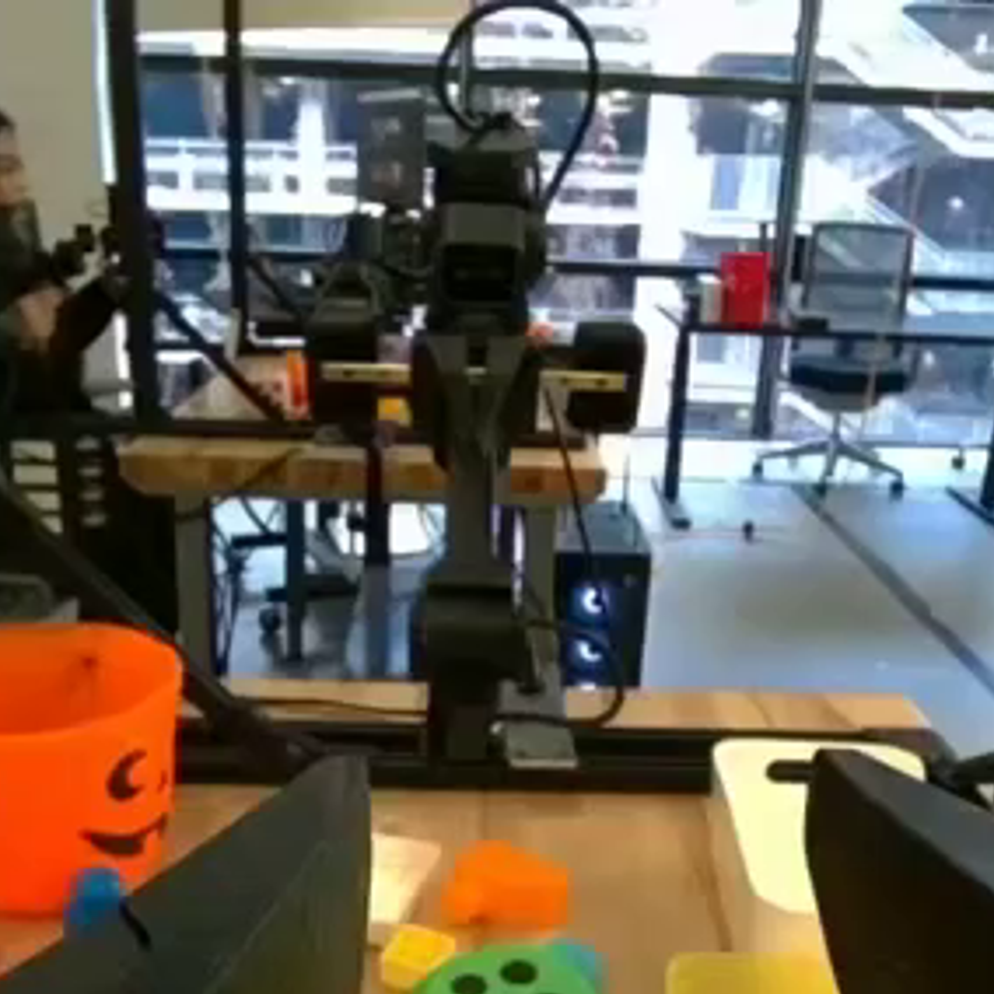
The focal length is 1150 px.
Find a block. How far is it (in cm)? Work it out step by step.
Position in the image: (505, 890)
Opposite edges: (450, 882), (569, 889)
Size in the image = √((569 - 450)² + (889 - 882)²) = 119 px
True size ≈ 7.2 cm
Distance = focal length × true size / size in the image = 1150 × 7.2 / 119 = 69.6 cm
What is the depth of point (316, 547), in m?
3.245
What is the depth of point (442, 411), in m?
0.607
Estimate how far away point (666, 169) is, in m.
4.672
